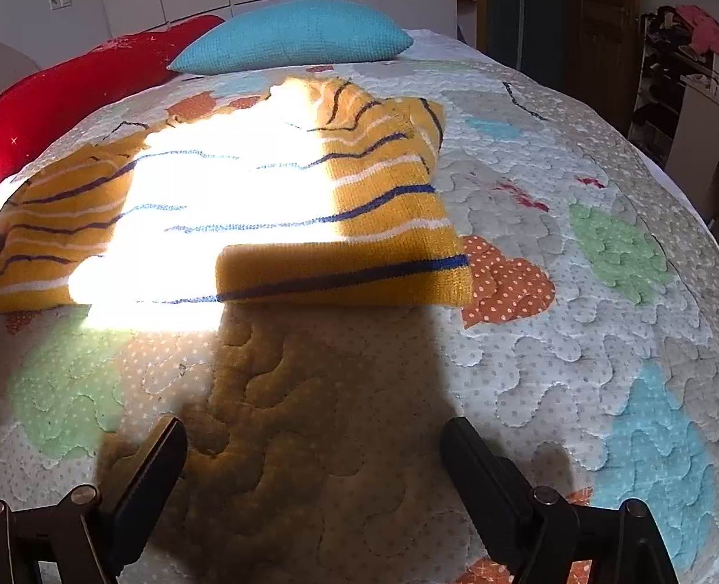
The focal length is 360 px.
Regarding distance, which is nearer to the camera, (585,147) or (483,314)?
(483,314)

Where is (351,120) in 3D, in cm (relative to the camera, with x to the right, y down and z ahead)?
(-0.2, -11.3, 21.6)

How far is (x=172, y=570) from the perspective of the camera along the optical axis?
0.078 meters

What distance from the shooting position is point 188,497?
9.6 centimetres

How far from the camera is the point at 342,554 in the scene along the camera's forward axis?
0.285 ft

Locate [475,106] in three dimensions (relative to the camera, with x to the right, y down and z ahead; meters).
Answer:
(0.133, -0.206, 0.344)

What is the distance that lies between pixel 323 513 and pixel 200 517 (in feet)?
0.137

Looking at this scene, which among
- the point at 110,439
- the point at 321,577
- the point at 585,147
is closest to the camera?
the point at 321,577

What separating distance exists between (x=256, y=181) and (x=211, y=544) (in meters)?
0.168

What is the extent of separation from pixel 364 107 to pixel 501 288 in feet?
0.460

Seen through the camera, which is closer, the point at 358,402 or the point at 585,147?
the point at 358,402

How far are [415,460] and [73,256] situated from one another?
0.205 m

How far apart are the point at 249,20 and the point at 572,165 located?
591 mm

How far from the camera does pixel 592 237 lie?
0.186 metres

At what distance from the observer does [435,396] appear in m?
0.123

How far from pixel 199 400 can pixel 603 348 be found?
171mm

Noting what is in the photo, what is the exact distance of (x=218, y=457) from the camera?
0.349 feet

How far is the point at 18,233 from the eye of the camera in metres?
0.171

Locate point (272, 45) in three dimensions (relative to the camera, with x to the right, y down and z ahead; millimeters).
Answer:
(-133, -436, 502)

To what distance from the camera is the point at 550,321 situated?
0.468ft

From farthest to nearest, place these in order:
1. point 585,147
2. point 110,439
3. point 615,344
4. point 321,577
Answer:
point 585,147 → point 615,344 → point 110,439 → point 321,577

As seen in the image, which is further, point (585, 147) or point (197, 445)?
point (585, 147)

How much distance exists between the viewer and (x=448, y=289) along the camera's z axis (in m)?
0.139
